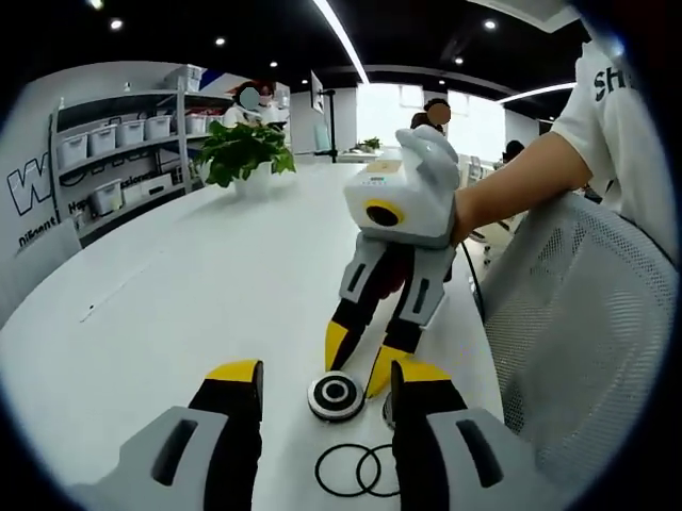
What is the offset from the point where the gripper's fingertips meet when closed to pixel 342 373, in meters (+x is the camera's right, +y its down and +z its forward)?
(0.001, 0.031, 0.045)

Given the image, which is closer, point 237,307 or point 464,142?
point 237,307

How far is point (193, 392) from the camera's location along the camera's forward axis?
0.486 ft

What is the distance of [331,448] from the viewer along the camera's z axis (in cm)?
11.8

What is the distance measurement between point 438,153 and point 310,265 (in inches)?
10.08

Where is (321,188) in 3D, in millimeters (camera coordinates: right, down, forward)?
(-61, -270, 834)

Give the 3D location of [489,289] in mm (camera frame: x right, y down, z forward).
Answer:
(204, 40, 250)

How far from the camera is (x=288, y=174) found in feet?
4.161

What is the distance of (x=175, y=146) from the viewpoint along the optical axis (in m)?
1.988

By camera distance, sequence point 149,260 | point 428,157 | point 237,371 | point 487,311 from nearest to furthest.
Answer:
point 237,371, point 428,157, point 487,311, point 149,260

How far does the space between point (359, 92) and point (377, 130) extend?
1.144 meters

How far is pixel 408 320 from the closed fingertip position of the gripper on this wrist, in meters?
0.063

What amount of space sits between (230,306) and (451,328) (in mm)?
264

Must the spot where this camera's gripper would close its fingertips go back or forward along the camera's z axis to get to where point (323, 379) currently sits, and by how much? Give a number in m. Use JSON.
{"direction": "forward", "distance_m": 0.039}

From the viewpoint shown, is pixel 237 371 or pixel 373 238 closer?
pixel 237 371

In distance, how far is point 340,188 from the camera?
827 mm

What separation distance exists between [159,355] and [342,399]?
8.11 inches

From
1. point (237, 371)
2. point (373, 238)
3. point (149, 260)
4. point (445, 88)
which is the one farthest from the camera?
point (445, 88)

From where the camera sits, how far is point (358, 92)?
4444 mm

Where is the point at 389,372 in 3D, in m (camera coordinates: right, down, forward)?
(0.039, 0.083, 0.149)

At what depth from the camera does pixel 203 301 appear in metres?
0.262

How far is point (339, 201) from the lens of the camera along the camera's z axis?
0.657 m

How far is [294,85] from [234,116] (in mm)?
4407

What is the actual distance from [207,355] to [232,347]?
0.099ft

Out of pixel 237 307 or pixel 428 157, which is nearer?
pixel 428 157

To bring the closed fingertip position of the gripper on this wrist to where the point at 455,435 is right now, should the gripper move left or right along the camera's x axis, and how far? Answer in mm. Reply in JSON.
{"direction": "right", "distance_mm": 31}

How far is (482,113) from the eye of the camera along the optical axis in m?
3.876
